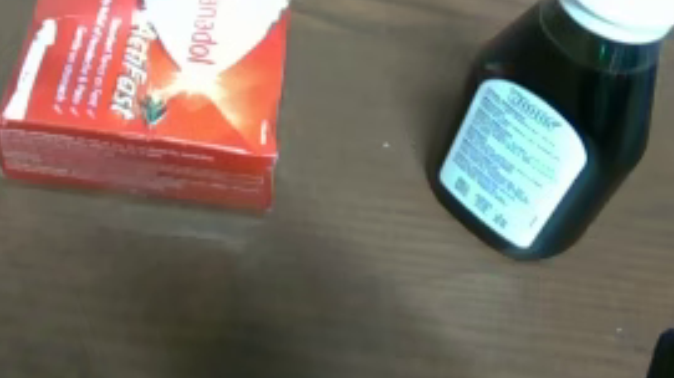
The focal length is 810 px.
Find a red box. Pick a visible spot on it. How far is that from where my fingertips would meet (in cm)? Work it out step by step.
Where the fingertips would meet: pixel (234, 377), depth ≈ 9.5 cm
Red box: pixel (140, 113), depth ≈ 24.2 cm
Forward = object depth - fingertip depth = 24.2 - 9.5 = 14.7 cm
Right of the fingertips ≈ -3.0 cm
Down from the fingertips ≈ -2.7 cm
Total distance = √(forward² + right² + down²) = √(14.7² + (-3.0)² + (-2.7)²) = 15.2 cm
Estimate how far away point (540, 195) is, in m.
0.231
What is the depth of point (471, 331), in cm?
23.8
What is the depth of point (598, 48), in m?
0.198
